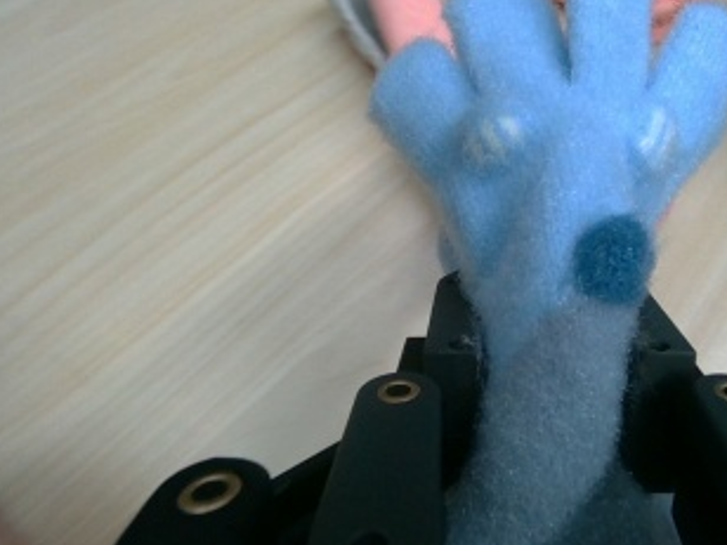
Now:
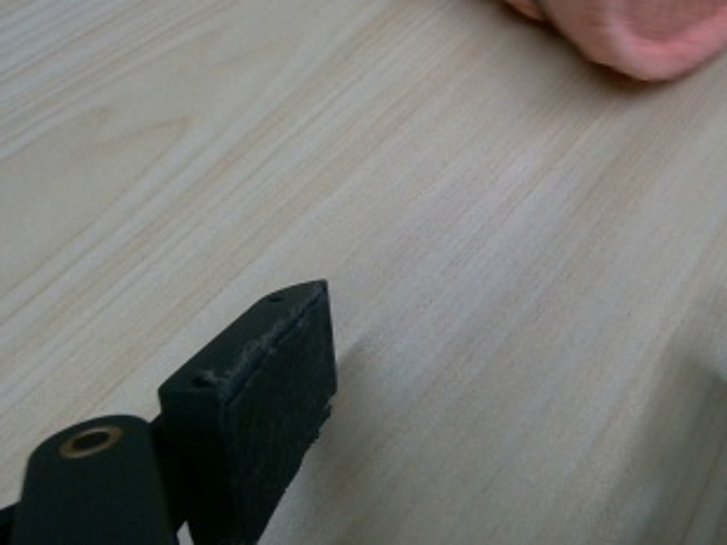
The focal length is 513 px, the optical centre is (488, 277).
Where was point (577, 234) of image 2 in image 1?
hidden
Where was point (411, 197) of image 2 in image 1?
hidden
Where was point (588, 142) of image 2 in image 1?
hidden
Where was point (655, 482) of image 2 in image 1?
out of view
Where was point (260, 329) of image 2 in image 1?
on the gripper
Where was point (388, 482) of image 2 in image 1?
out of view
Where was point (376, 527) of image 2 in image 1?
out of view
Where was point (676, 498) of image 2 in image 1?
out of view
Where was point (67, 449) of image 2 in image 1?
on the gripper
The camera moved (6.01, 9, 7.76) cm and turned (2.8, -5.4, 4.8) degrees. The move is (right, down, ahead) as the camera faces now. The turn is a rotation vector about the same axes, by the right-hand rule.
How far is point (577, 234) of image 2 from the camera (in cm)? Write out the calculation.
Match in image 1: hidden, so can't triangulate
Estimated depth ≈ 12.0 cm
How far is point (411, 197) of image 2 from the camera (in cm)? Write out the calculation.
Match in image 1: hidden, so can't triangulate
Estimated depth ≈ 12.5 cm
